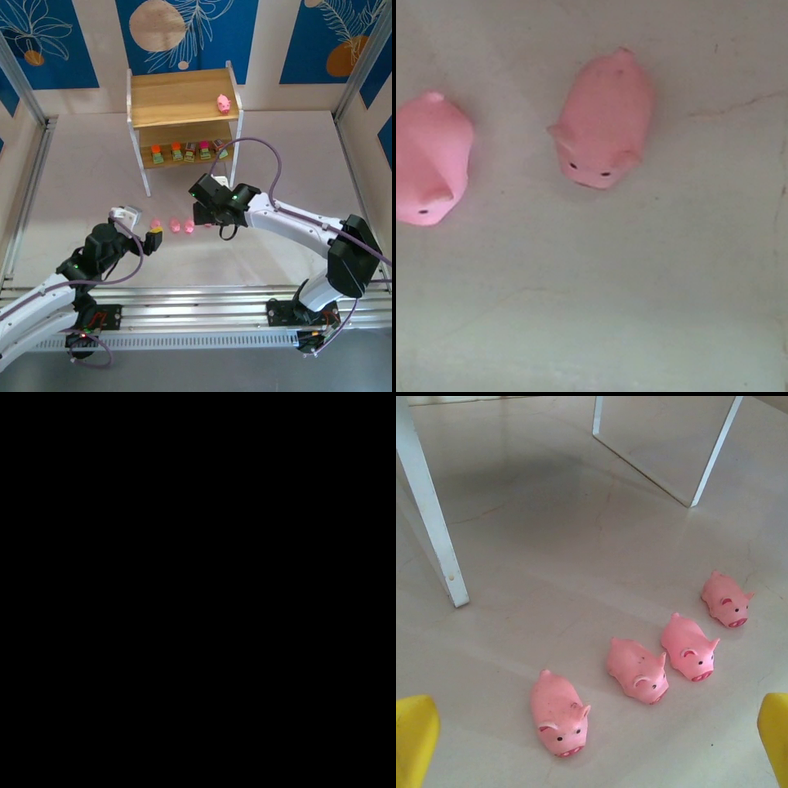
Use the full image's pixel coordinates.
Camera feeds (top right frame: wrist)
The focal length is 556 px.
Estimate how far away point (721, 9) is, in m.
0.203
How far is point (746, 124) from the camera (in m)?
0.203
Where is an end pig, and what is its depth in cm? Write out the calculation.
Pixel: (601, 122)
Opposite edges: (574, 181), (638, 63)
Apparent size = sqrt((638 - 574)**2 + (181 - 63)**2) = 134 px
Real size ~ 4.5 cm
Distance from the camera = focal length * real size / apparent size = 556 * 4.5 / 134 = 18.7 cm
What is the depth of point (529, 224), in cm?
21.0
